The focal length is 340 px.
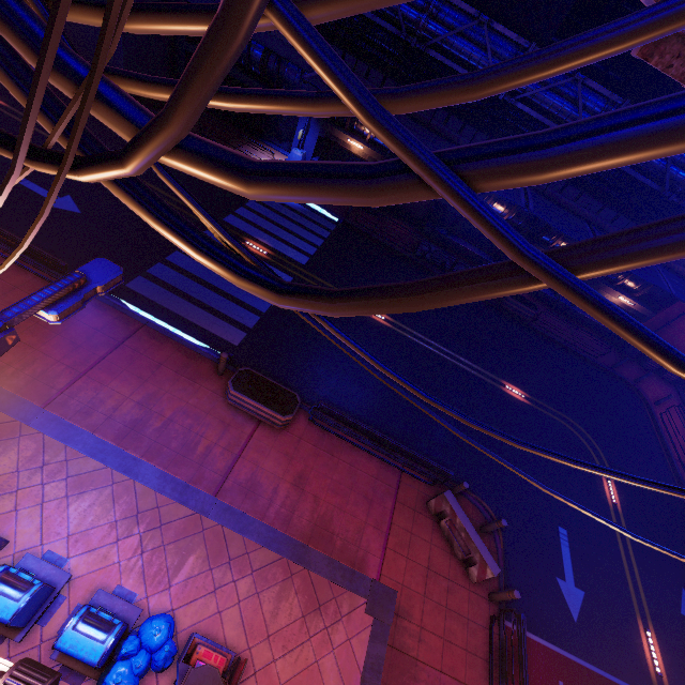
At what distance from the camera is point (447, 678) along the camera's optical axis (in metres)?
8.58

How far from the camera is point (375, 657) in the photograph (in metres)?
8.27

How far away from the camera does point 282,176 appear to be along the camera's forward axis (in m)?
1.67

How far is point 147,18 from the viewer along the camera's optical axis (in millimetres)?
1881

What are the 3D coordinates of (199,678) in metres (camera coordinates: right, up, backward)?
(-2.35, -5.53, -5.64)

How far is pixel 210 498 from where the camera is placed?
29.7 ft

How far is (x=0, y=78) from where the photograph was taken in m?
2.03

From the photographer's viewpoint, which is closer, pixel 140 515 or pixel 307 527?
pixel 140 515

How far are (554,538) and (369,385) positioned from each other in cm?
873

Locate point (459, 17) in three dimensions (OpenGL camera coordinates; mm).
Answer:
(5598, 15516, -16359)

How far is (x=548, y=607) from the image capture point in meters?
10.9

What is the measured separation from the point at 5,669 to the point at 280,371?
9.51 metres

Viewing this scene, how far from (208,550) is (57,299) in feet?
26.0

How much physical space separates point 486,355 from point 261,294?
1765 cm

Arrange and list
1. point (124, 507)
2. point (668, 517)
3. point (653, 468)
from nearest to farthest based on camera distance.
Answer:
point (124, 507), point (668, 517), point (653, 468)

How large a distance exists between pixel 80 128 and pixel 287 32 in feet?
3.01

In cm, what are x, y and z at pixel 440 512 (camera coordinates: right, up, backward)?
(314, -544, -1099)

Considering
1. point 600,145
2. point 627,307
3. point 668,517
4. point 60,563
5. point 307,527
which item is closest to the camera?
point 600,145

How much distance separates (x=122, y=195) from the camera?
7.55 ft

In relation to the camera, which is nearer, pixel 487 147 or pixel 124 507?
pixel 487 147

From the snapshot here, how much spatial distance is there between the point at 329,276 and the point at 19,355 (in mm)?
11901

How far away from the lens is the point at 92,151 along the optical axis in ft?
7.22

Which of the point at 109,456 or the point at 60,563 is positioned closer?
the point at 60,563
